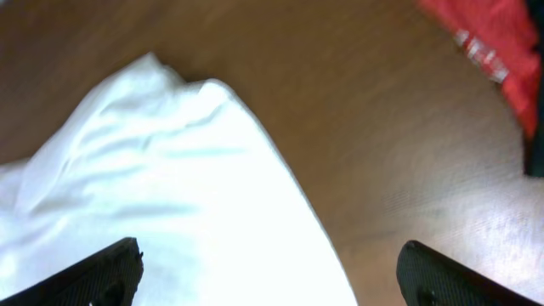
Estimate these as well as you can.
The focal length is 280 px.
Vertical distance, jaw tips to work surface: 19.1 centimetres
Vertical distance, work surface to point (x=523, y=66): 1.6 centimetres
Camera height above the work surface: 27.6 centimetres
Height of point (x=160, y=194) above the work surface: 0.0 centimetres
